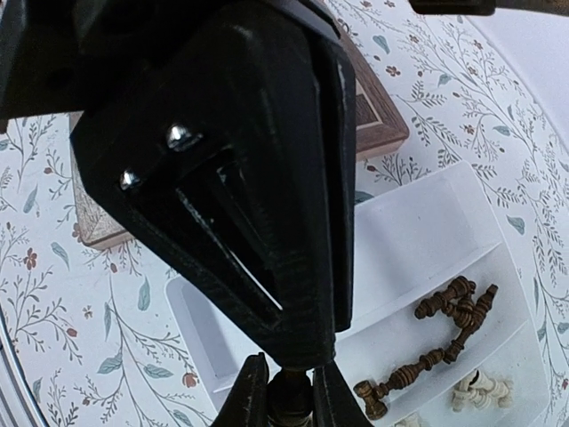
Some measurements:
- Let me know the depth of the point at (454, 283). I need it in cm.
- That's 22.5 centimetres.
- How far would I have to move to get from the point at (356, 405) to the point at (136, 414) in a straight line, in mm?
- Just about 216 millimetres.
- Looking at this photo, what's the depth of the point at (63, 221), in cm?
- Its depth is about 21.9 centimetres.
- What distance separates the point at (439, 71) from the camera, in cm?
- 30.7 centimetres, roughly.
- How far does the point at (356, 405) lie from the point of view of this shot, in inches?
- Estimated at 2.4 inches.
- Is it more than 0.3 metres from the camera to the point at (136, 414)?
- nope
